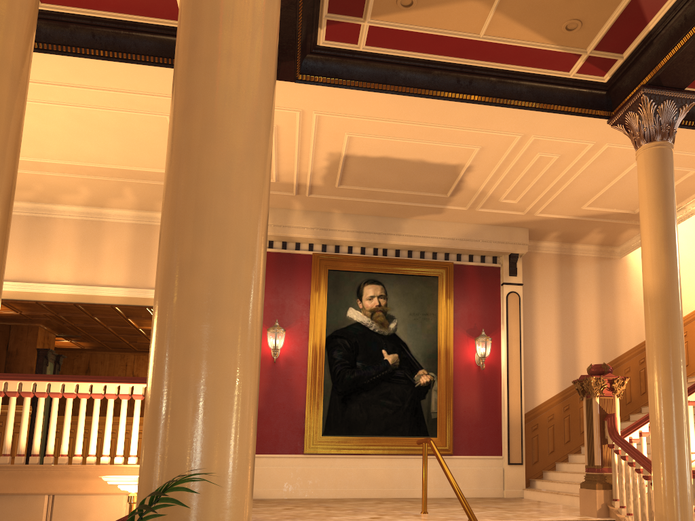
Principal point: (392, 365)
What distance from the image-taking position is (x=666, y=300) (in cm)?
578

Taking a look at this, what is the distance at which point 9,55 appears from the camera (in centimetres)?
192

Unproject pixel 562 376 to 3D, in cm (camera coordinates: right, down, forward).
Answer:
(315, 20, 1105)

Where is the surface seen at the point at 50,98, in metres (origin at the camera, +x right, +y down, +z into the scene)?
(-4.06, -3.13, 6.91)

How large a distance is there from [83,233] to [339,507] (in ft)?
21.1

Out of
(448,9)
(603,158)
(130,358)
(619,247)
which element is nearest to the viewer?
(448,9)

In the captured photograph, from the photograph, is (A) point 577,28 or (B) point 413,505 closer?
(A) point 577,28

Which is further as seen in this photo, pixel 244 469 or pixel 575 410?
pixel 575 410

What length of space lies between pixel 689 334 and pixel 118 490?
10494 millimetres

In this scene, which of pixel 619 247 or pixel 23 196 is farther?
pixel 619 247

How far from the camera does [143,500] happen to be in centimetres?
115

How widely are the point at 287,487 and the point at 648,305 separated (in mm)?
6185

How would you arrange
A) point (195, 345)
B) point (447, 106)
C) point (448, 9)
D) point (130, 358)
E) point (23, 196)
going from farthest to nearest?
point (130, 358) → point (23, 196) → point (447, 106) → point (448, 9) → point (195, 345)

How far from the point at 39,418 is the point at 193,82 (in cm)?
504

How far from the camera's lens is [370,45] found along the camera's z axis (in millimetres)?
5820

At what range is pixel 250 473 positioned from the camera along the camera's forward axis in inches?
73.8

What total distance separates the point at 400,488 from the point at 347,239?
14.2 feet

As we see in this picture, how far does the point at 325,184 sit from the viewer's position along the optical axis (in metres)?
9.01

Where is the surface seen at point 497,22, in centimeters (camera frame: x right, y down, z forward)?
(92, -321, 550)

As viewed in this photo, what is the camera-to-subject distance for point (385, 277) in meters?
10.4

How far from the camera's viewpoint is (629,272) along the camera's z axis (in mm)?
11646

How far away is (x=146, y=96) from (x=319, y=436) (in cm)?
548

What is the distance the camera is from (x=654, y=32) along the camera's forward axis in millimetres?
5580
